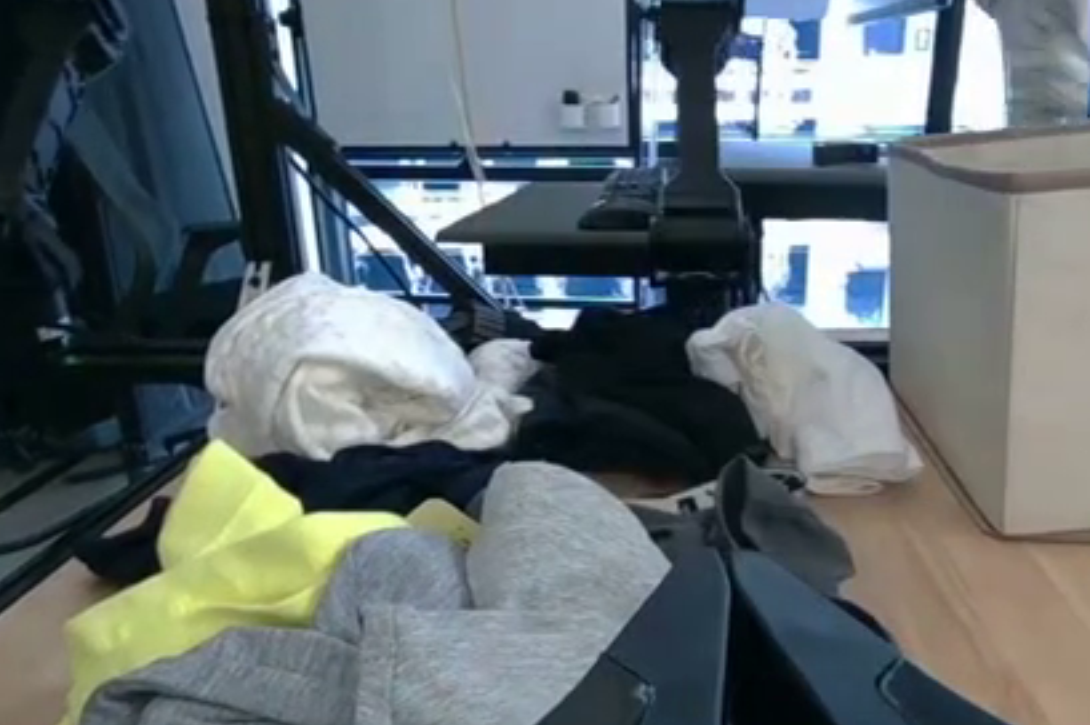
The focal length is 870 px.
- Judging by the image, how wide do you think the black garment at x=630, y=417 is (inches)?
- Approximately 5.6 inches.
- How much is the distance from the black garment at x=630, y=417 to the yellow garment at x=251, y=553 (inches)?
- Approximately 12.1 inches.
